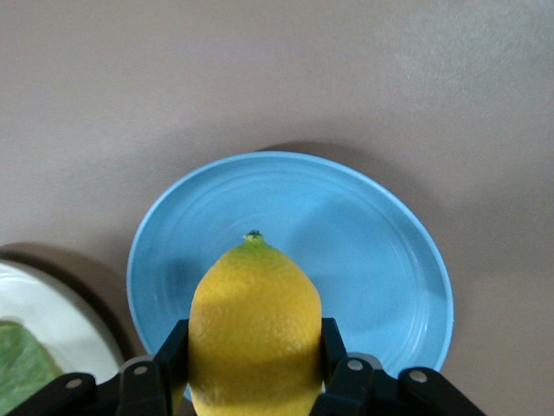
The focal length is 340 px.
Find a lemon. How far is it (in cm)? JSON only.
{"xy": [255, 333], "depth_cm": 12.9}
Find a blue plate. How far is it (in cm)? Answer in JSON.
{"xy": [382, 251], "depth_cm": 19.9}
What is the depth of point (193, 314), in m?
0.145
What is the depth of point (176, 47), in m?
0.199
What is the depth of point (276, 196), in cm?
20.4
